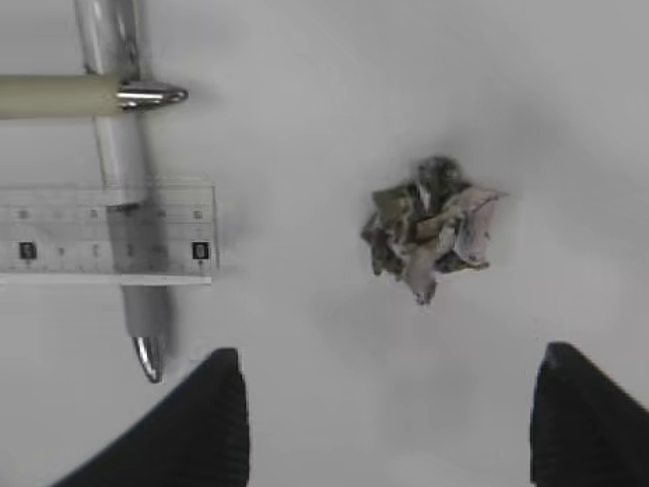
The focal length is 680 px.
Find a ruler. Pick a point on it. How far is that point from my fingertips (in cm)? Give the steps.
Where the fingertips would meet: pixel (386, 365), depth ≈ 12.1 cm
Ruler: pixel (52, 234), depth ≈ 20.2 cm
Ahead = object depth - fingertip depth = 20.2 - 12.1 = 8.1 cm
Right of the fingertips ≈ -9.8 cm
Down from the fingertips ≈ -2.2 cm
Total distance = √(ahead² + right² + down²) = √(8.1² + (-9.8)² + (-2.2)²) = 12.9 cm
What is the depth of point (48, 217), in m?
0.202
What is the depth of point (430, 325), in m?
0.207
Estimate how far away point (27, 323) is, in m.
0.214
